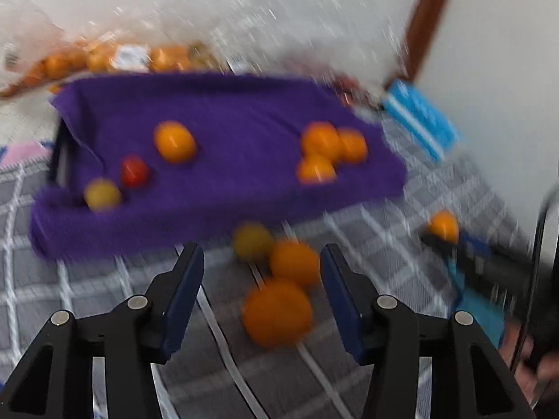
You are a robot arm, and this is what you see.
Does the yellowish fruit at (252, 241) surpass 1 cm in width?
yes

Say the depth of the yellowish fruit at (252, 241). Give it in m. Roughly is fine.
0.17 m

